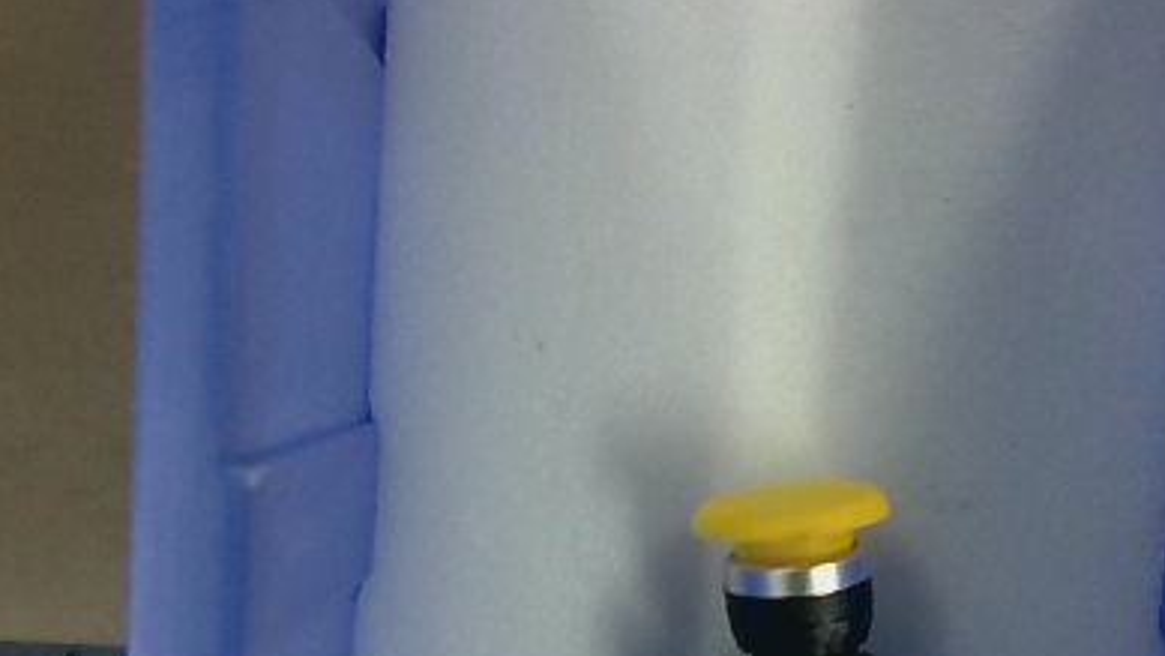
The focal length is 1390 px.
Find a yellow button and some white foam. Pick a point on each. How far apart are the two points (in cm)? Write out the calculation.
Yellow button: pixel (783, 525), depth ≈ 26.2 cm
White foam: pixel (801, 112), depth ≈ 28.7 cm
Offset across the image ≈ 8.5 cm
Depth offset = 28.7 - 26.2 = 2.5 cm
Total distance = √(offset across the image² + depth offset²) = √(8.5² + 2.5²) = 8.9 cm
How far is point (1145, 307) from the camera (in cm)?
29.6
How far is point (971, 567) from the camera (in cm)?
29.9
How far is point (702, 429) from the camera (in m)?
0.292
